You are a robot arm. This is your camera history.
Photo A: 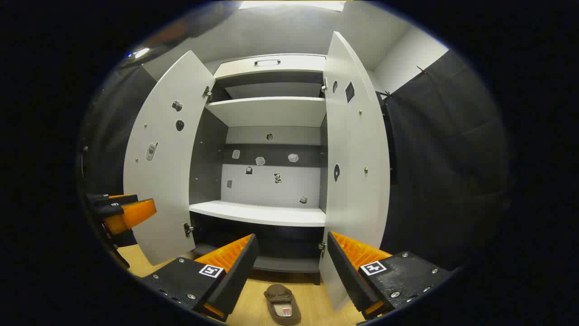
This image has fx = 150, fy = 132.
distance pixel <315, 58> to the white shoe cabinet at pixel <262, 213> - 29.4 in
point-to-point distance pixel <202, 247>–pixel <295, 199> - 19.4 in
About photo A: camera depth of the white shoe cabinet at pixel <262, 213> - 18.8 in
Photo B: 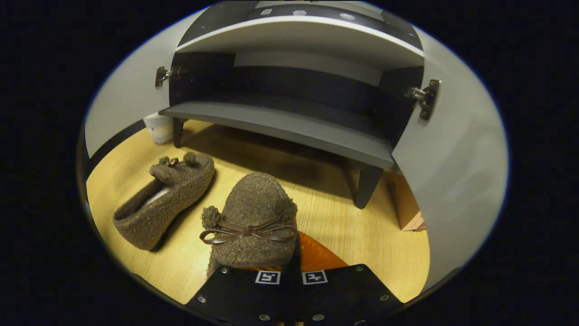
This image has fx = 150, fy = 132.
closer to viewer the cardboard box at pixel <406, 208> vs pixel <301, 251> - pixel <301, 251>
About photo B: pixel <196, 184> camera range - 6.5 in
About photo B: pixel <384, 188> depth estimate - 10.5 in
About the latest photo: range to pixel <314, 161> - 12.0 in
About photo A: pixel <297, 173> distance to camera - 27.5 in
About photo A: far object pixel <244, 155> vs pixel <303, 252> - pixel <244, 155>
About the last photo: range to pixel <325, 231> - 7.0 in
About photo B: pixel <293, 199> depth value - 8.5 in
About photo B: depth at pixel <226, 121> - 7.7 in
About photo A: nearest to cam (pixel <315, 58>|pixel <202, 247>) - pixel <202, 247>
